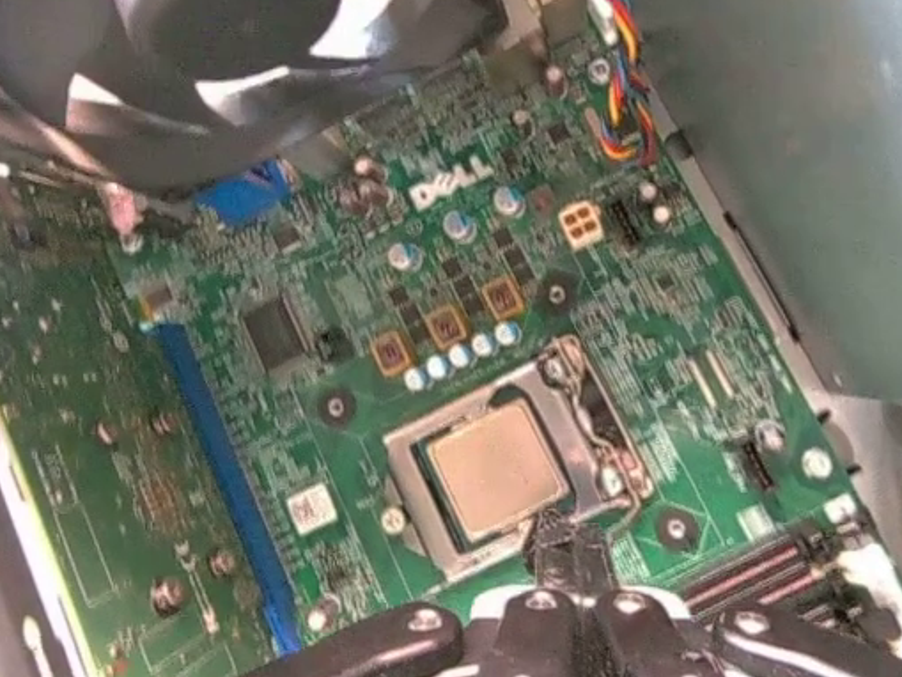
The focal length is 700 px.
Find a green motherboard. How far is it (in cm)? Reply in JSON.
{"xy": [482, 328], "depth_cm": 21.4}
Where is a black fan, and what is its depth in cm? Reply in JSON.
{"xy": [238, 6], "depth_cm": 12.1}
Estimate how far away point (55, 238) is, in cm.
19.1
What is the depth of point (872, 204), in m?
0.128
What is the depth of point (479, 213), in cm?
22.1
